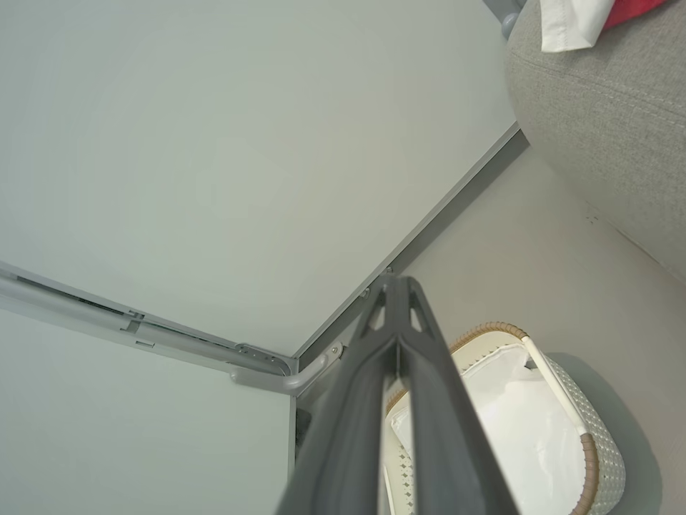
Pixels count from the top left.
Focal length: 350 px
Estimate, in the real 3D scene, the distance from the spot at pixel (151, 172) to the spot at pixel (241, 418). Answer: 55.0 centimeters
Range to the spot at pixel (191, 474)? Answer: 68.3 centimeters
Q: distance between the spot at pixel (191, 474) and the spot at pixel (566, 50)? Answer: 84.5 centimeters
Tell me how far into the scene the spot at pixel (582, 35) sits, measured from the camera. Answer: 20.7 centimeters
Guess how far the spot at pixel (49, 108) is from the lens. Answer: 60.1 centimeters
